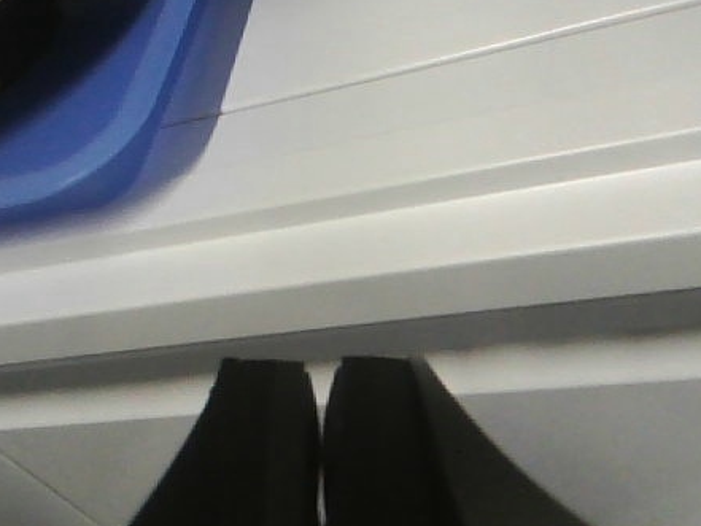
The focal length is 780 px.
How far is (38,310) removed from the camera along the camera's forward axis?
0.247 metres

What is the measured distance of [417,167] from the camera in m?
0.232

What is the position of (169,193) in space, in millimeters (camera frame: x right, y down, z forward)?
(-61, -24, 261)

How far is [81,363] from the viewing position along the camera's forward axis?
27.3 centimetres

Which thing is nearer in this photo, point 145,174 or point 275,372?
point 275,372

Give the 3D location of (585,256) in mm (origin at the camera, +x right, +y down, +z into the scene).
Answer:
(59, -2, 199)

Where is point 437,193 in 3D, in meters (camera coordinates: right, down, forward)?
(0.025, -0.020, 0.223)

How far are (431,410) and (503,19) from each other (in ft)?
0.690

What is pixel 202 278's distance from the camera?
0.233 metres

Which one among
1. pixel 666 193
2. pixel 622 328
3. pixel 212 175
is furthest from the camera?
pixel 212 175

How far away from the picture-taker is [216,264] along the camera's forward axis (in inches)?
9.21

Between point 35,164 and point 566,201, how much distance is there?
0.213m

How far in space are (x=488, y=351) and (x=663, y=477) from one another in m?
0.081

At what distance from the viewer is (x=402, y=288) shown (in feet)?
0.707

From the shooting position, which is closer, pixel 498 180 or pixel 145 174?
pixel 498 180

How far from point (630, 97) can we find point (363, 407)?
0.531 ft

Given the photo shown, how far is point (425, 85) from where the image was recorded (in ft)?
0.855

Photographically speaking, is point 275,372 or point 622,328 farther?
point 622,328

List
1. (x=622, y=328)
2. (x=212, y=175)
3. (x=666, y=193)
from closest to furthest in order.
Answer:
(x=666, y=193)
(x=622, y=328)
(x=212, y=175)

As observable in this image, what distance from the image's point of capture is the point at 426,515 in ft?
0.262

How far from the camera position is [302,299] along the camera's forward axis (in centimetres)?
22.4

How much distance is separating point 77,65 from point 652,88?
26.1cm

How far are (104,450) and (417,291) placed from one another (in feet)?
0.540
